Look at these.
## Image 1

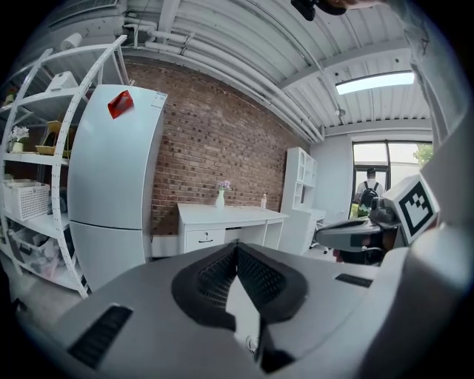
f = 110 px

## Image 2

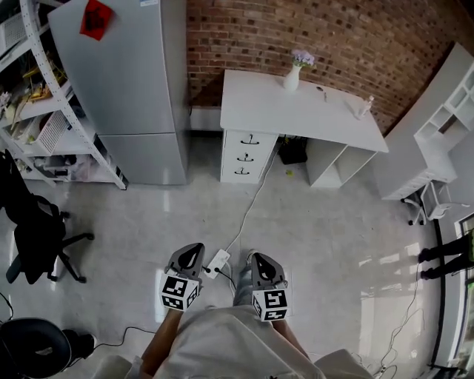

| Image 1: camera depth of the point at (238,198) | 1.60 m. |
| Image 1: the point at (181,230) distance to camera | 0.86 m. |
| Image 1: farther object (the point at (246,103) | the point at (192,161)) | The point at (246,103). |
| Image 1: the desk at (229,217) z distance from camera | 0.93 m. |
